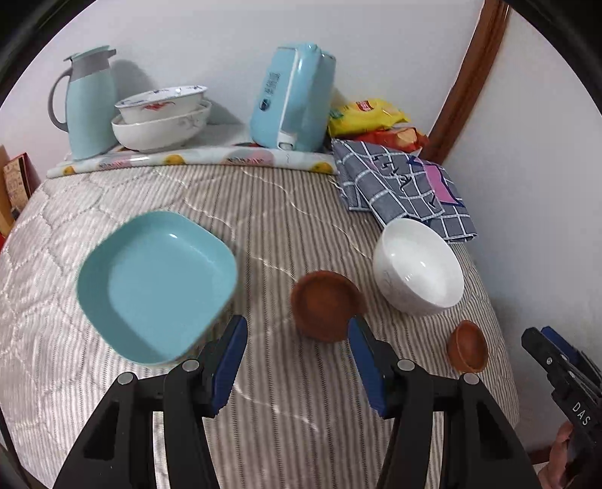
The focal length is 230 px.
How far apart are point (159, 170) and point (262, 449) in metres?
0.394

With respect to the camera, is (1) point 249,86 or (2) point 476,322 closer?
(2) point 476,322

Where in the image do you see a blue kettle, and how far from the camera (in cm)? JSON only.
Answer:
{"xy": [292, 97], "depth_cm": 27.5}

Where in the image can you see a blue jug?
(87, 102)

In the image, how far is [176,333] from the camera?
0.562 feet

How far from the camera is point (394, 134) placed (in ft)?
1.283

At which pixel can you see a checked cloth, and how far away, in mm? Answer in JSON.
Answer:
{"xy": [402, 187], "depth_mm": 361}

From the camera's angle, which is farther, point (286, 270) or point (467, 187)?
point (467, 187)

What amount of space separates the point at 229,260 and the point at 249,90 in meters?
0.416

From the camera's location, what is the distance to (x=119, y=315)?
0.155 m

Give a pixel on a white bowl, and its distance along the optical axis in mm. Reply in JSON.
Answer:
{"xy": [419, 267], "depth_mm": 273}

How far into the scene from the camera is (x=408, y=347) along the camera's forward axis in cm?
22.2

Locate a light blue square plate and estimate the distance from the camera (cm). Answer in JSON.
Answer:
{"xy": [156, 283], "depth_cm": 19.1}

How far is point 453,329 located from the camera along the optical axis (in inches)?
9.92

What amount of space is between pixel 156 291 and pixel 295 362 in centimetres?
14.7

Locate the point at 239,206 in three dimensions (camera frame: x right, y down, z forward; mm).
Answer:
(-81, -51, 299)

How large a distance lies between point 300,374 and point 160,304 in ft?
0.471

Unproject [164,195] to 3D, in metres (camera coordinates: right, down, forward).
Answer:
(-0.192, -0.073, 0.284)

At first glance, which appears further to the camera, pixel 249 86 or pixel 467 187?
pixel 467 187

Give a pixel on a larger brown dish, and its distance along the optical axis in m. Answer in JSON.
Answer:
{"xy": [326, 305], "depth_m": 0.225}

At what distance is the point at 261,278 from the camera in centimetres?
23.9

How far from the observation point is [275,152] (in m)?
0.353

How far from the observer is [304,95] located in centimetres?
27.4
